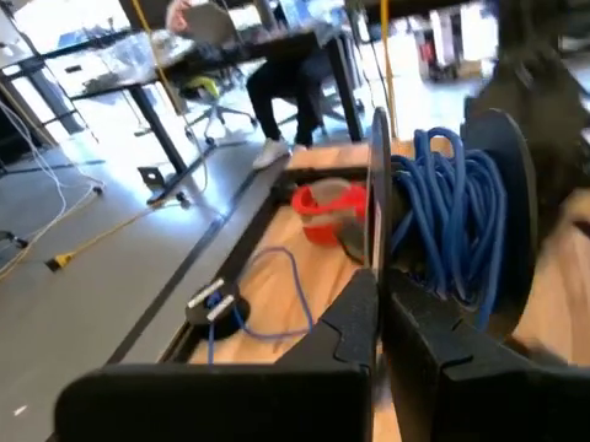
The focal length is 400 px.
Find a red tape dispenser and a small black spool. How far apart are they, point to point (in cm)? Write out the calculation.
Red tape dispenser: at (327, 201), depth ≈ 55.7 cm
Small black spool: at (204, 312), depth ≈ 45.6 cm
Gap in the image plane ≈ 19.2 cm
Depth gap = 55.7 − 45.6 = 10.1 cm
Total distance = √(gap in the image plane² + depth gap²) = √(19.2² + 10.1²) = 21.7 cm
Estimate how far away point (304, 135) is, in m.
2.82
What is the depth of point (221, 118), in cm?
364.7
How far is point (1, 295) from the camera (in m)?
2.44
